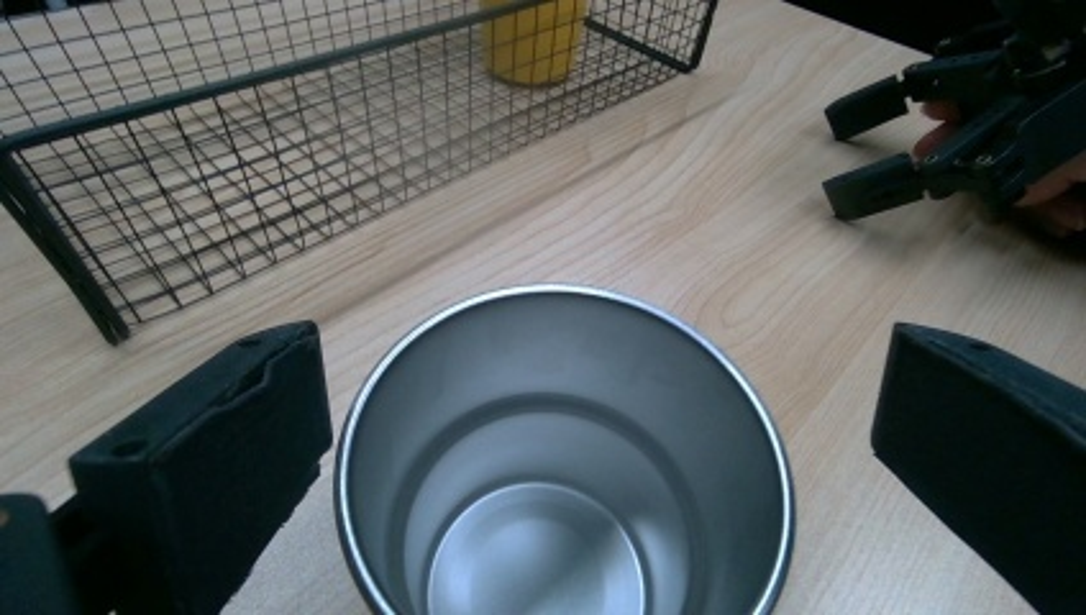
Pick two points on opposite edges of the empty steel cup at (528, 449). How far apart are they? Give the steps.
True size ≈ 7.5 cm
Edges: (339, 449), (782, 449)
Size in the image = 782 - 339 = 443 px
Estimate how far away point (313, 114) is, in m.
0.311
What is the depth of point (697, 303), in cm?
24.2
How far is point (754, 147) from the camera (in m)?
0.333
